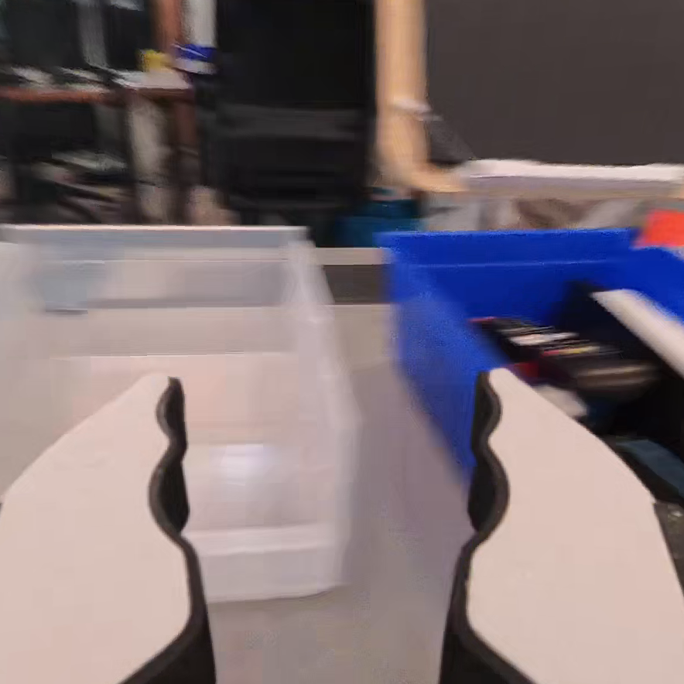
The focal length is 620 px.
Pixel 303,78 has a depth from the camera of 72.1 inches.
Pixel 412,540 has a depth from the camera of 12.9 inches.
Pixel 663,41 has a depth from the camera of 23.7 inches.
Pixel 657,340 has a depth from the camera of 15.9 inches.
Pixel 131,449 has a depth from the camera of 3.9 inches.
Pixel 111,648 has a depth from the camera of 2.6 inches.
